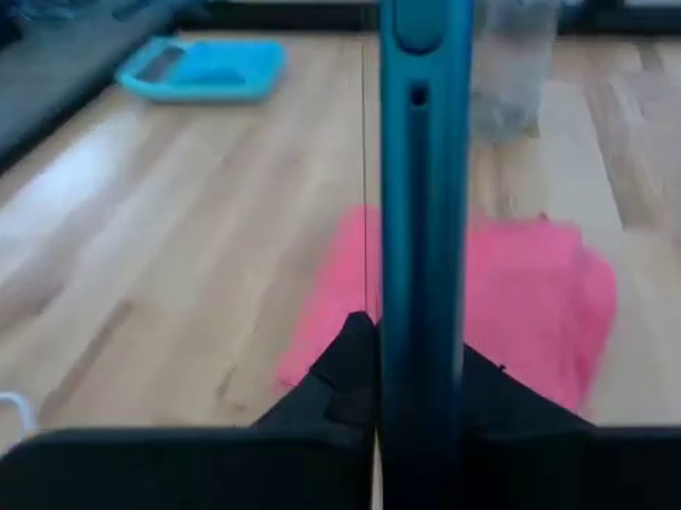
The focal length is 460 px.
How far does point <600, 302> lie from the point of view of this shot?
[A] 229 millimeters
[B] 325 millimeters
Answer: A
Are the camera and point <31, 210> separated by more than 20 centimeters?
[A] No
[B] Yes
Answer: B
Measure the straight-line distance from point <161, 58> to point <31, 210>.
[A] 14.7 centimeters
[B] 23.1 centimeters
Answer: B
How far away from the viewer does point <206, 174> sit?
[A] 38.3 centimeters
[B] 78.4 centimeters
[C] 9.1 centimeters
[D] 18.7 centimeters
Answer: A
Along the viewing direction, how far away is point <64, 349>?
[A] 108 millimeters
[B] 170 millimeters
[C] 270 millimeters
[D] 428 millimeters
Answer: C
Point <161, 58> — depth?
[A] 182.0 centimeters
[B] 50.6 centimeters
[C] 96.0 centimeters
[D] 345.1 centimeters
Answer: B
